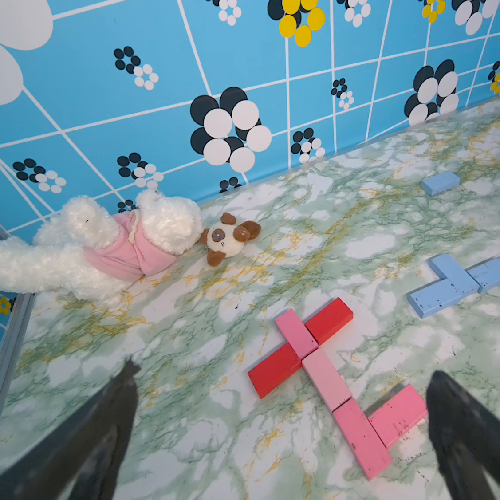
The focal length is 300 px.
The pink foot block near (x=402, y=412) relative to the end effector axis, up/down, as seen from the wrist camera? A rough figure will do.

Down 23 cm.

Teleop check — nudging the hand 70 cm forward, would it still be short of the fluffy white plush toy near (x=94, y=249)? Write 1 for yes and 0 for no.

0

How far must you still advance to be level with the pink foot block near (x=402, y=412)? A rough figure will do.

Approximately 13 cm.

Should the TCP slide left or right to align with the pink foot block near (x=402, y=412)?

Right.

